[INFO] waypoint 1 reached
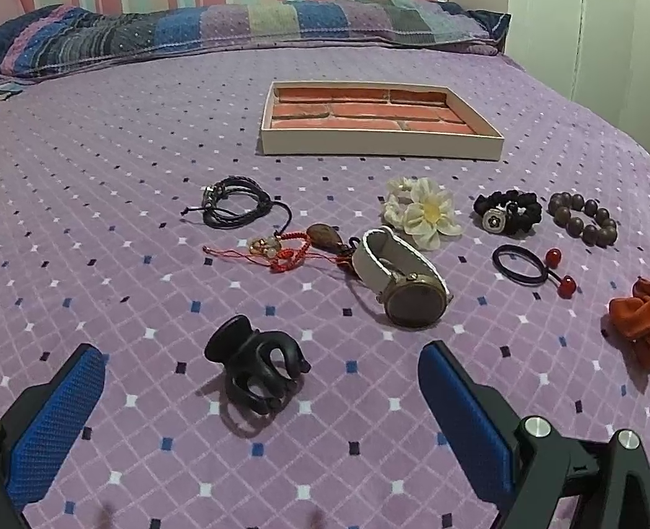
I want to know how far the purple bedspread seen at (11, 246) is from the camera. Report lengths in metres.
0.291
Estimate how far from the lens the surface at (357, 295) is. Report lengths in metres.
0.279
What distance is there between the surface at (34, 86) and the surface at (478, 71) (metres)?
1.445
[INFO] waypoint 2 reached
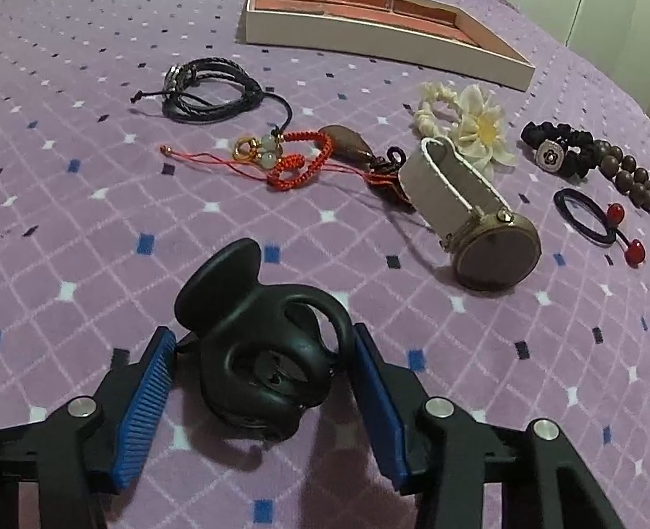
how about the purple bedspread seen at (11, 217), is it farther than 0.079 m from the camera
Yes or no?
Yes
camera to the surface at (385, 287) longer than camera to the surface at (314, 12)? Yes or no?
No
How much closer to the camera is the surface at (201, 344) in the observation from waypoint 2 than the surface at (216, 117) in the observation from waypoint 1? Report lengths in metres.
0.472
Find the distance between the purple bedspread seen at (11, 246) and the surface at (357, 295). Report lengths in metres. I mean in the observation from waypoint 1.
0.339
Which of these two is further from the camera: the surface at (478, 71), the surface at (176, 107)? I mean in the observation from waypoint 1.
surface at (478, 71)
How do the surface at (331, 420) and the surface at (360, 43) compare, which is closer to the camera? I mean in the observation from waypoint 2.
surface at (331, 420)
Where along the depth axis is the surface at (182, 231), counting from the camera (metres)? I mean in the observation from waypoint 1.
0.322
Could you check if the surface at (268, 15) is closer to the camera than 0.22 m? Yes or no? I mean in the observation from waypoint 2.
No
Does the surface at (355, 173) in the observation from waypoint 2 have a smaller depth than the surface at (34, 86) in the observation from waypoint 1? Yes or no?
Yes
